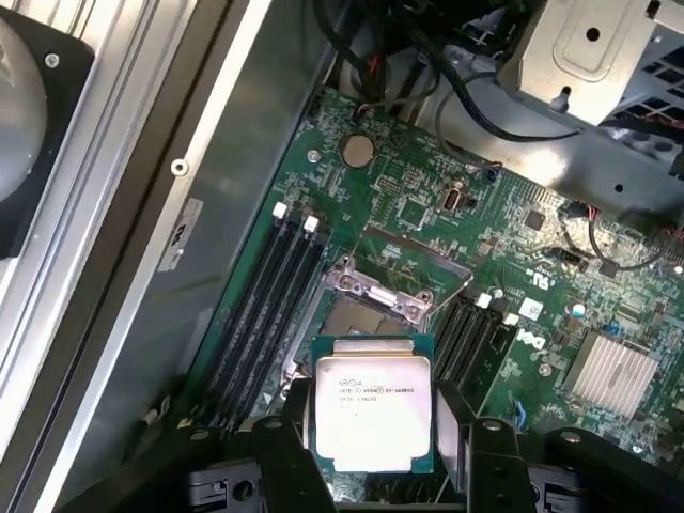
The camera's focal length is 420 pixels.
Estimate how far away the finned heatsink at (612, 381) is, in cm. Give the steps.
True size: about 4.2 cm
Endpoints: (600, 407), (629, 348)
Size in pixels = sqrt((629 - 600)^2 + (407 - 348)^2) = 66 px
Depth = focal length * true size / size in pixels = 420 * 4.2 / 66 = 26.7 cm
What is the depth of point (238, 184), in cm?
20.8
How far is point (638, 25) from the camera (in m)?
0.18
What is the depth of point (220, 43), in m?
0.12
